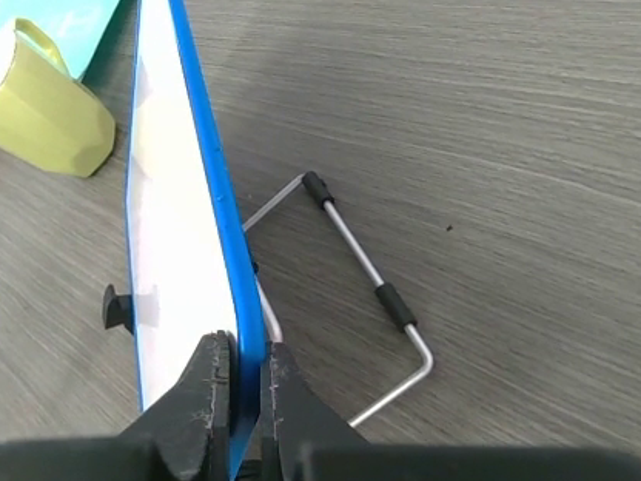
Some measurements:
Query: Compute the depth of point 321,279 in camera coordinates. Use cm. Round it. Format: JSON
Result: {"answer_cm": 35}
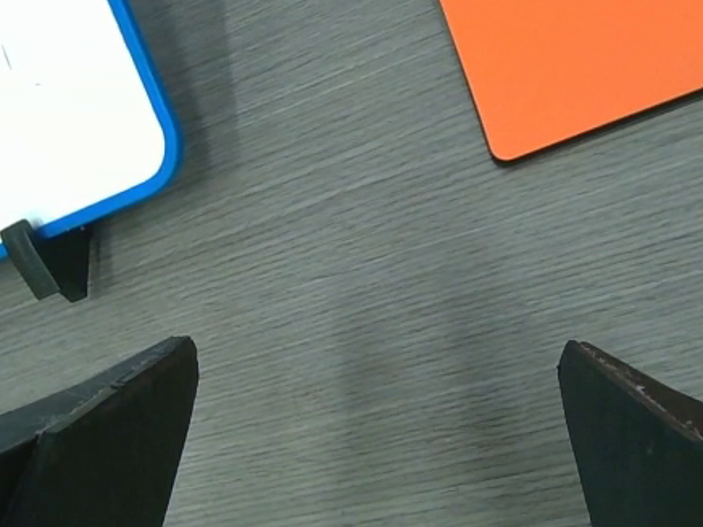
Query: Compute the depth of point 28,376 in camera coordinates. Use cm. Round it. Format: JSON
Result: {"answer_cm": 29}
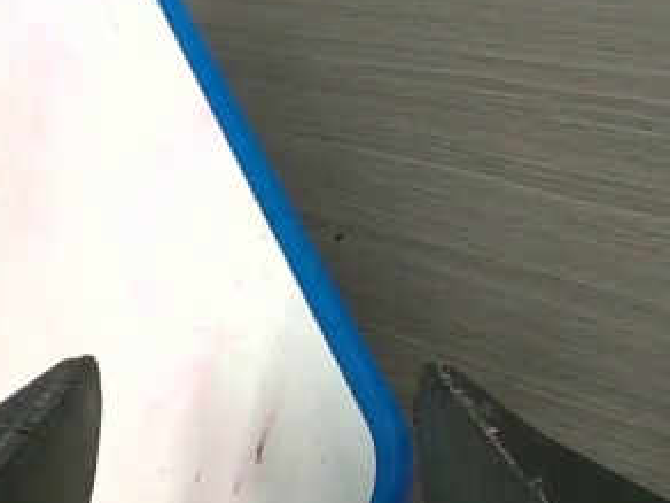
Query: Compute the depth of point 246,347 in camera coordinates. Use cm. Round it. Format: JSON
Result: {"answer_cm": 19}
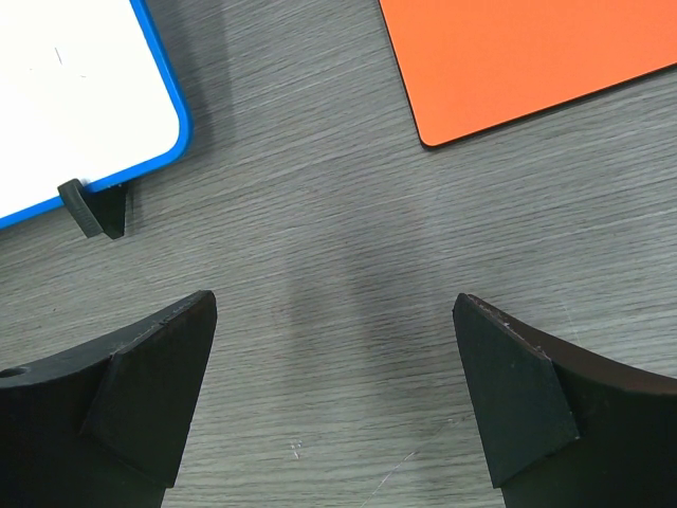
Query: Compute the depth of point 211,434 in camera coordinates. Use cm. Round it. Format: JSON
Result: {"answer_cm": 21}
